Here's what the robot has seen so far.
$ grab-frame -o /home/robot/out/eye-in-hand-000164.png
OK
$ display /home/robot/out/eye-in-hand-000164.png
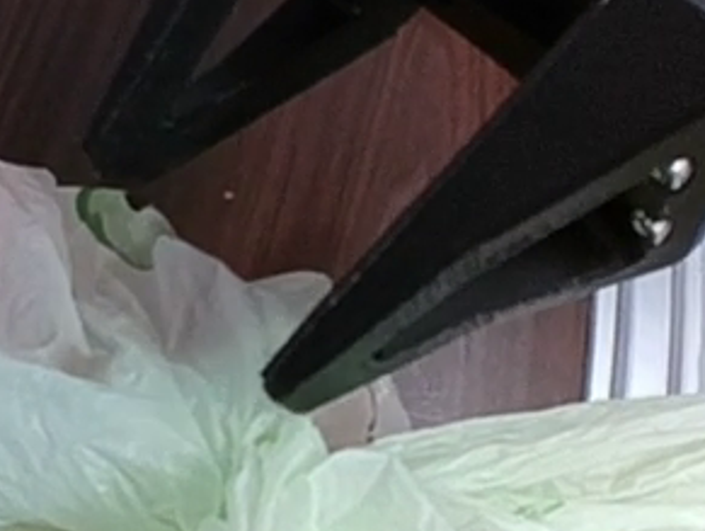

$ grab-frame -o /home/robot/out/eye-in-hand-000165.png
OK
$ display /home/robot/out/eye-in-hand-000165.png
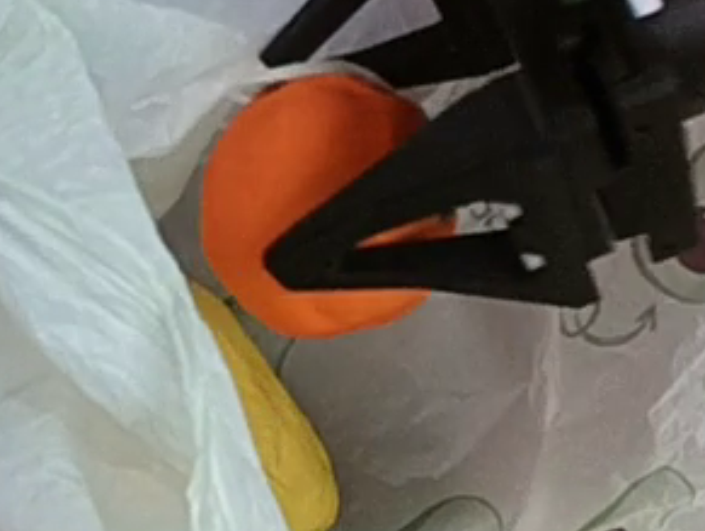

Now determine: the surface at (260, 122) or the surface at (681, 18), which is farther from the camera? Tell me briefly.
The surface at (260, 122) is the more distant one.
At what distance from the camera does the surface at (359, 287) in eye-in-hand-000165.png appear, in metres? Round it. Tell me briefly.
It's about 0.20 meters away.
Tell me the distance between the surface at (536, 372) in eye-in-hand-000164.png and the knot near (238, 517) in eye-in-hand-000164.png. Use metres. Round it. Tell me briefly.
Roughly 0.21 meters.
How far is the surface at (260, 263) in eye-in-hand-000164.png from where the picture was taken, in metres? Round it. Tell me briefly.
It's roughly 0.29 meters from the lens.
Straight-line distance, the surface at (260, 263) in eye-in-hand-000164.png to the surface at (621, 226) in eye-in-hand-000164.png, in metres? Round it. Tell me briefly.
Roughly 0.18 meters.
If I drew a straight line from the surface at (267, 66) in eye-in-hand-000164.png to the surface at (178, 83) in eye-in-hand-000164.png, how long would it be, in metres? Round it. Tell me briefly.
About 0.02 meters, straight-line.
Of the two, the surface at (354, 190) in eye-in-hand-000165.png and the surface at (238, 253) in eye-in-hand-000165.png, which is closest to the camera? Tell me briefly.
The surface at (354, 190) in eye-in-hand-000165.png is nearer the lens.
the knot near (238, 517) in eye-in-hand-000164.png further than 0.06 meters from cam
yes
